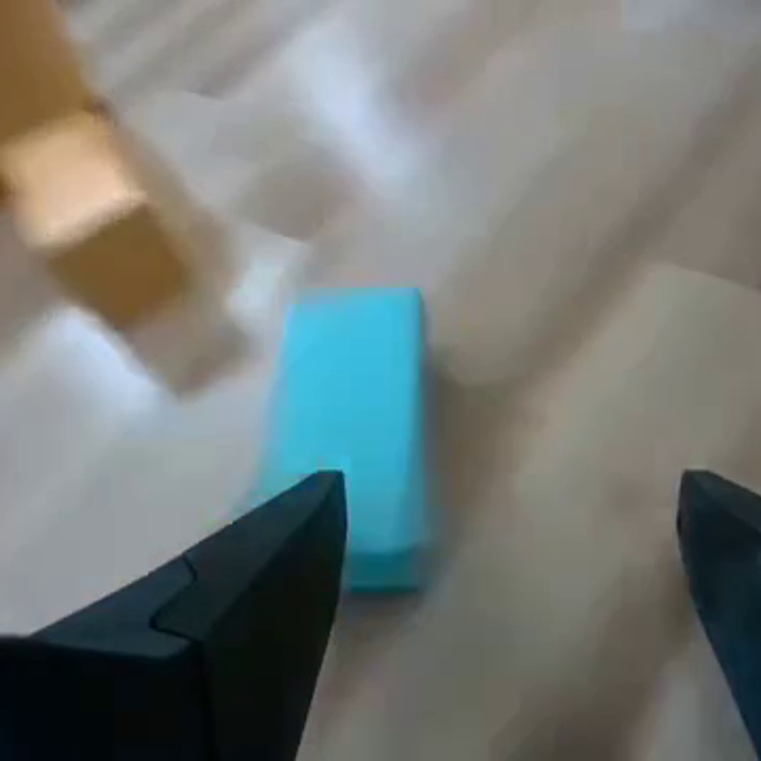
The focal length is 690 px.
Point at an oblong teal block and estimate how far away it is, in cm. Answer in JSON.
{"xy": [351, 425], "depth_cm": 12.8}
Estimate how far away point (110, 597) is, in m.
0.066
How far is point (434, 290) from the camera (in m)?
0.169
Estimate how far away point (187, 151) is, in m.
0.237
